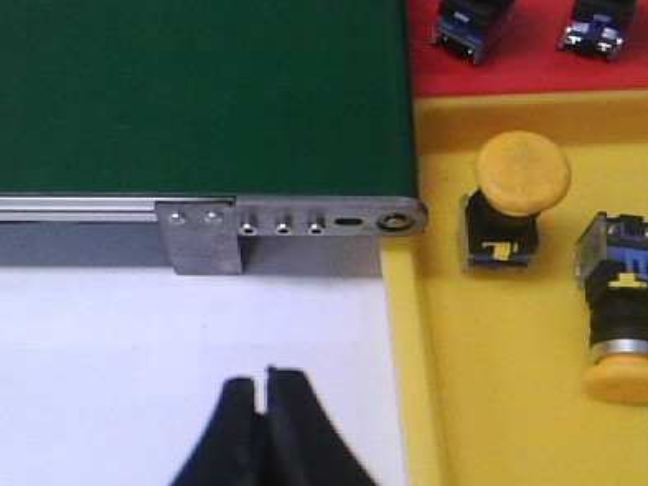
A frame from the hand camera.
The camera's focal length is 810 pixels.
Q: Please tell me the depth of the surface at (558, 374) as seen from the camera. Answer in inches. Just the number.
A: 14.9
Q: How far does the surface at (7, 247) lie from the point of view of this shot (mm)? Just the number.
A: 402
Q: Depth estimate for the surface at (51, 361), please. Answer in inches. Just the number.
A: 14.8
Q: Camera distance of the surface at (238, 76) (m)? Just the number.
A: 0.365
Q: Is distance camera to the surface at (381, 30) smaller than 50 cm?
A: yes
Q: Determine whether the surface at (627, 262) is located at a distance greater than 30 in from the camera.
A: no
